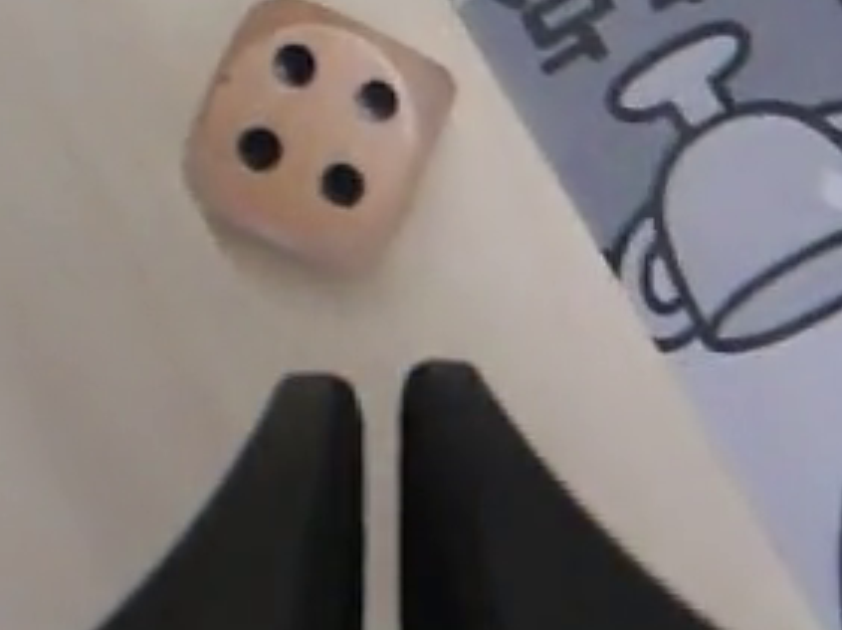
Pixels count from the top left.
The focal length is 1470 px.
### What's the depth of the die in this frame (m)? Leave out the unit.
0.185

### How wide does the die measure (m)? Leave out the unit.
0.029

